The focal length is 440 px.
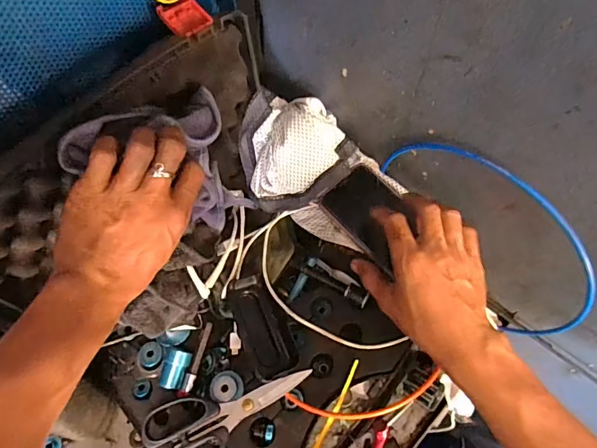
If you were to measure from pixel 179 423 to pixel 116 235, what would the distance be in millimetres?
260

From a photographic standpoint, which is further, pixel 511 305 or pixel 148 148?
pixel 511 305

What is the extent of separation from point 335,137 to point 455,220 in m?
0.157

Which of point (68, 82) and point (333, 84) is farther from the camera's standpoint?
point (333, 84)

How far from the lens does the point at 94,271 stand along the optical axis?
317mm

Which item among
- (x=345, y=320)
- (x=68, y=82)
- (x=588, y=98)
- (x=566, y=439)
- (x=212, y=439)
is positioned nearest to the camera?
(x=588, y=98)

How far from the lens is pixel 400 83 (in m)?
0.401

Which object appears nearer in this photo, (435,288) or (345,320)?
(435,288)

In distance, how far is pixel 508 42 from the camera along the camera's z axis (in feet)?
0.981

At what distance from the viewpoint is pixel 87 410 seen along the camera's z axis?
453 millimetres

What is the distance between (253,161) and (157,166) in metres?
0.189

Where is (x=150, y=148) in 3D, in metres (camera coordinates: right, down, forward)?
(-0.110, -0.056, 0.325)

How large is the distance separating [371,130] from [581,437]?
33.3 cm

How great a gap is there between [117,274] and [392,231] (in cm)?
24.1

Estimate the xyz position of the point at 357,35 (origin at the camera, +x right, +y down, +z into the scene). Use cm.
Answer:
(5.3, -17.2, 39.9)

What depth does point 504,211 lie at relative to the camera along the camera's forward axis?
0.421 metres

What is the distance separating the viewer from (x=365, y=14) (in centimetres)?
37.4

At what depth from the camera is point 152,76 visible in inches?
14.38

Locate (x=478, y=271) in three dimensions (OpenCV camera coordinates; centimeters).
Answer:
(16.6, 4.3, 40.8)

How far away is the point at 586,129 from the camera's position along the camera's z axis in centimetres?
30.7

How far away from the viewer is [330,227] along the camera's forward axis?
0.529 metres

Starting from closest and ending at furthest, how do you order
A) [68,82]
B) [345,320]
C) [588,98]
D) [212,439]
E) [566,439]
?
1. [588,98]
2. [566,439]
3. [68,82]
4. [212,439]
5. [345,320]

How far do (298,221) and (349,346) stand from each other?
0.514 ft
